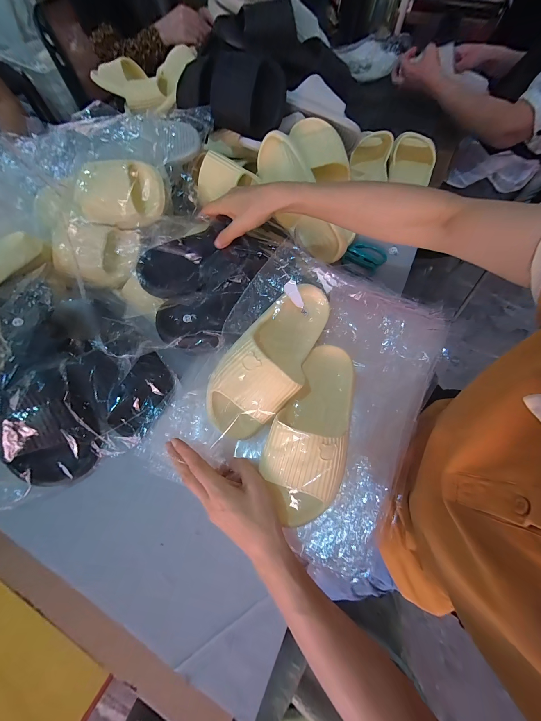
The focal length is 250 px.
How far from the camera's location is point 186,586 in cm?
29.9

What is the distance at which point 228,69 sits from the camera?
0.437 meters

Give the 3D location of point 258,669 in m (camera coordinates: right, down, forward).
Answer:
(-0.013, 0.333, 0.267)

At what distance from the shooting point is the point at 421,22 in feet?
3.415

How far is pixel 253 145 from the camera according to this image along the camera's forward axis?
0.515 meters

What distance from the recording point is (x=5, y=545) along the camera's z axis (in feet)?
1.069

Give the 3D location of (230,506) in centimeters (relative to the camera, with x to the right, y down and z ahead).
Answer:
(-4.4, 16.0, 27.1)

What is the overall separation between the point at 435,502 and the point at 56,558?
0.461 meters

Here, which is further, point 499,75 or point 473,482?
point 499,75

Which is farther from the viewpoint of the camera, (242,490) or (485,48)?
(485,48)

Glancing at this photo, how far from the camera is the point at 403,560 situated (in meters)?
0.386

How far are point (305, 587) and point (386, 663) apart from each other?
0.110 metres

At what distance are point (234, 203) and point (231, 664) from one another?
22.64 inches

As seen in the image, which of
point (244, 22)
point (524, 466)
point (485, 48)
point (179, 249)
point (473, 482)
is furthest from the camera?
point (485, 48)

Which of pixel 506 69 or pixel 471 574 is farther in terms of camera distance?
pixel 506 69

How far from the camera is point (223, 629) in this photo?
282 millimetres

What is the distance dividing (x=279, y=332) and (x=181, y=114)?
526 mm

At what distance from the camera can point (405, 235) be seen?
340mm

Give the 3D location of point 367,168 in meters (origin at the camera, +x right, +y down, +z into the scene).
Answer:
(0.248, -0.490, 0.633)

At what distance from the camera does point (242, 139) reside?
0.508m

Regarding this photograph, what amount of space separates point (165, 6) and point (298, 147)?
3.862ft

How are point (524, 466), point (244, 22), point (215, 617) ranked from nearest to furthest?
1. point (524, 466)
2. point (215, 617)
3. point (244, 22)

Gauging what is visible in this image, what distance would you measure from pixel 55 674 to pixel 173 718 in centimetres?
14.7
